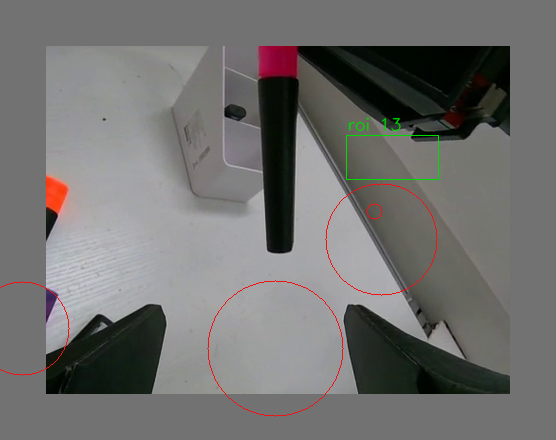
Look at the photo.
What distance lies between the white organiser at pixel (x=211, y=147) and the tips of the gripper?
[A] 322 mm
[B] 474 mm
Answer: A
